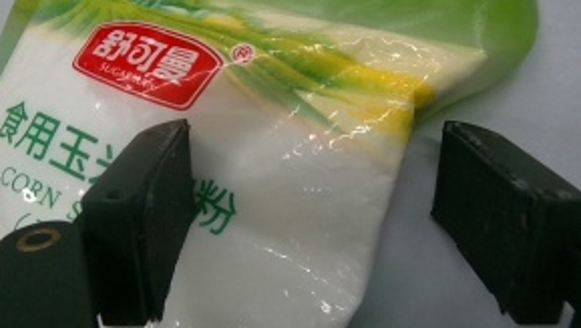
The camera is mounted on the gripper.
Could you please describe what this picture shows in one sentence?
A shiny plastic bag of white powder with green Chinese lettering, a red logo and a green and yellow design lies on a pale surface, with two black gripper fingers in the foreground.
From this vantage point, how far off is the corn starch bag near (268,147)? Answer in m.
0.099 metres
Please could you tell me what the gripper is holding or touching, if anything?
It doesn't appear to be holding anything; its fingers are open.
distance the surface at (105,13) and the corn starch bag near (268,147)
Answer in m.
0.073 metres
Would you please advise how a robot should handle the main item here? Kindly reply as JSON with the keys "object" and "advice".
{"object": "plastic bag of powder", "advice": "Grip it gently but firmly and lift slowly, since the contents can shift and the thin plastic could tear if squeezed hard or snagged."}
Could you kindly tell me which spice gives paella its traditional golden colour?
Saffron
